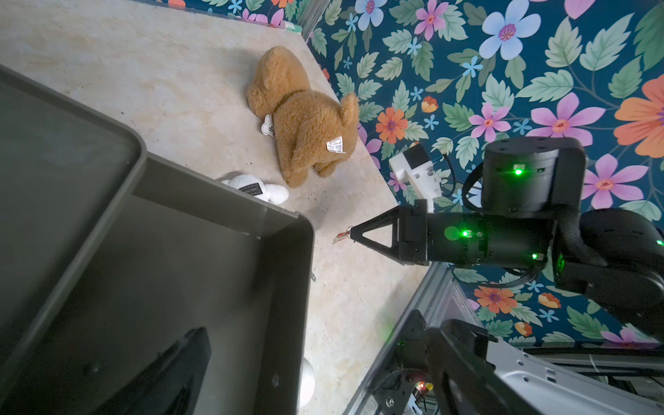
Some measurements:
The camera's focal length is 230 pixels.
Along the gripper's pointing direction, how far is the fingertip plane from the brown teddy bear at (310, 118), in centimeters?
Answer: 32.2 cm.
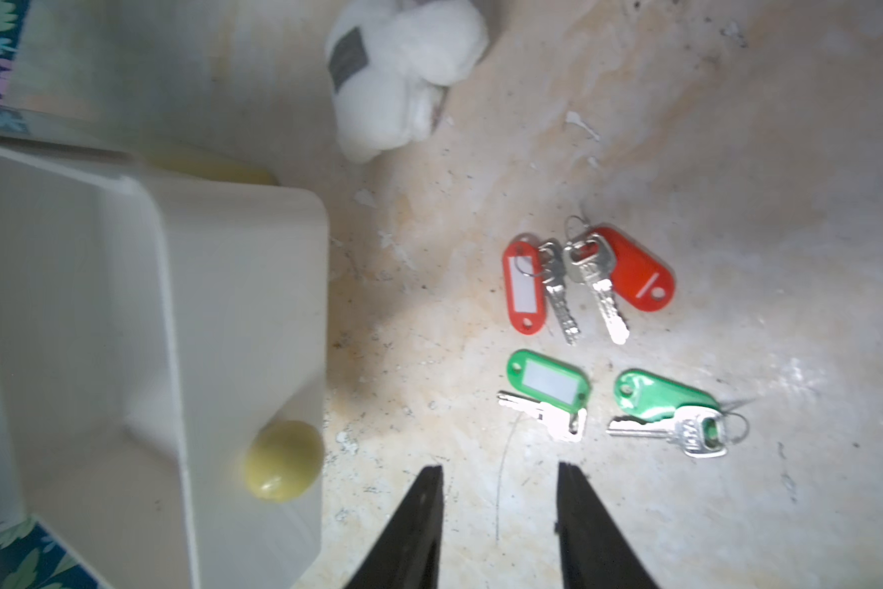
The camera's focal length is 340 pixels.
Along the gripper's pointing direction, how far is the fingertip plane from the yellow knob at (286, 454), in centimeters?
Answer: 2.9 cm.
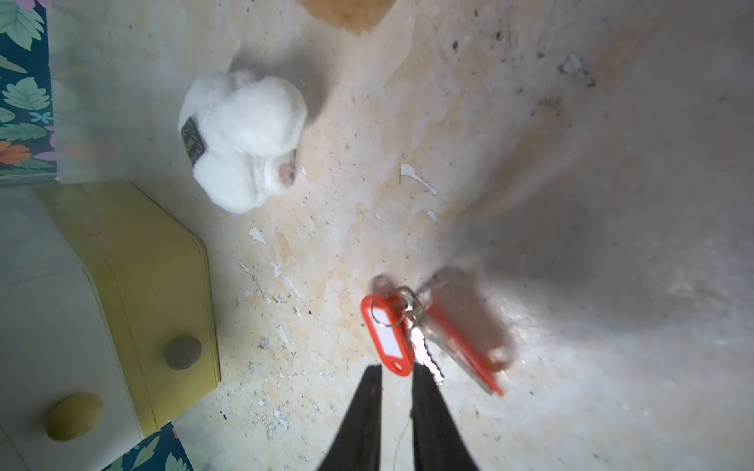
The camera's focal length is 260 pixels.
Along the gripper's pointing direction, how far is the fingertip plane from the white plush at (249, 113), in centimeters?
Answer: 5.9 cm.
